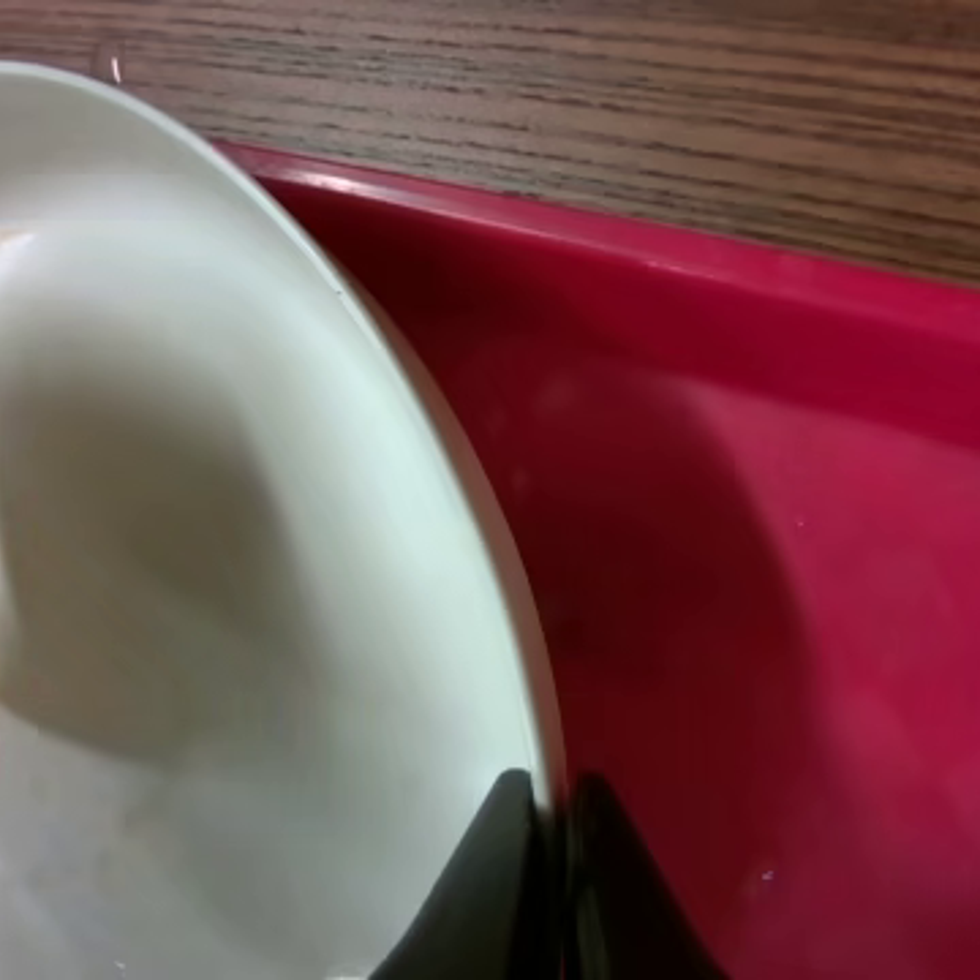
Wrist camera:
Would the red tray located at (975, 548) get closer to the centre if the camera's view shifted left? no
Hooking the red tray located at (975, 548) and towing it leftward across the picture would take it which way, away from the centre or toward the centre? toward the centre
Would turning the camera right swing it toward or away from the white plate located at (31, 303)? away from
